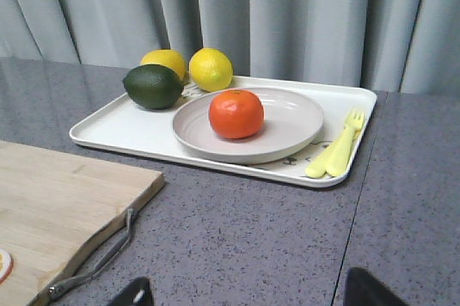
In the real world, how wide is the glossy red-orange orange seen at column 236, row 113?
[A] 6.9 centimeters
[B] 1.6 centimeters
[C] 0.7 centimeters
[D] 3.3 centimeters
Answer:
[A]
